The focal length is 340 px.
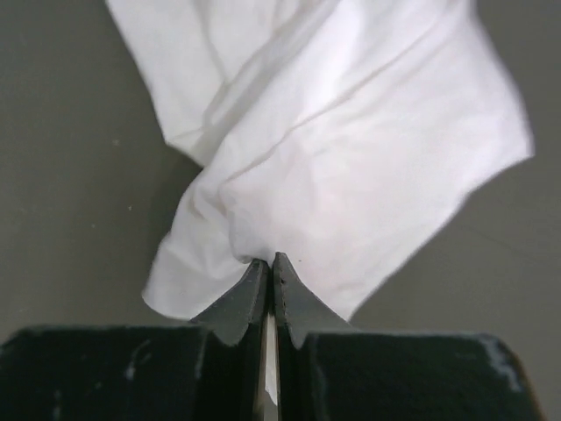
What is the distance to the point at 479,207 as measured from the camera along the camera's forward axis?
0.265 metres

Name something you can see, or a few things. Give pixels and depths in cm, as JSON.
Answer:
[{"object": "white t-shirt", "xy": [351, 158], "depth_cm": 20.2}]

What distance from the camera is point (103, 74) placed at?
19.7 cm

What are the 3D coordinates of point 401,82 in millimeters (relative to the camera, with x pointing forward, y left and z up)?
(202, -71, 78)

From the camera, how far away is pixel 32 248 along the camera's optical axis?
19.2 cm

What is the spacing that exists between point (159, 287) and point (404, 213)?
15.6 cm

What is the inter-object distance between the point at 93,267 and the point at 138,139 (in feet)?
0.262

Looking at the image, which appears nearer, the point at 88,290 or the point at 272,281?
the point at 272,281

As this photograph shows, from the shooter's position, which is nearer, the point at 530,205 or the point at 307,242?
the point at 307,242

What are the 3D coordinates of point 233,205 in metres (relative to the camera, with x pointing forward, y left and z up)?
(0.185, 0.025, 0.004)

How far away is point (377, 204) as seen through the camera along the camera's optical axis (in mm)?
213

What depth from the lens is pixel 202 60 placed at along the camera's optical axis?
0.198 m

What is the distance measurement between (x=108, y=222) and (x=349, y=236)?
5.70 inches

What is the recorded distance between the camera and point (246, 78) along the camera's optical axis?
19.4 cm

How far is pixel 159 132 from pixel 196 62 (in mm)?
46

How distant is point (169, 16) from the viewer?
0.642ft

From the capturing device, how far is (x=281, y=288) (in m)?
0.101

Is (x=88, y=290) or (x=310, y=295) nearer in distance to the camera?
(x=310, y=295)
